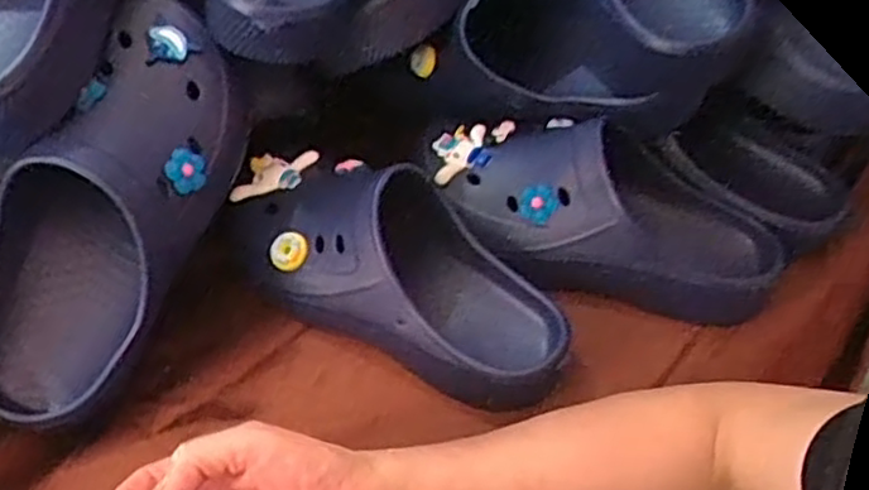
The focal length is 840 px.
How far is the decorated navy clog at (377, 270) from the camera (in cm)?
52.9
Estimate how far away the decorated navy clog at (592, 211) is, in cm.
57.6
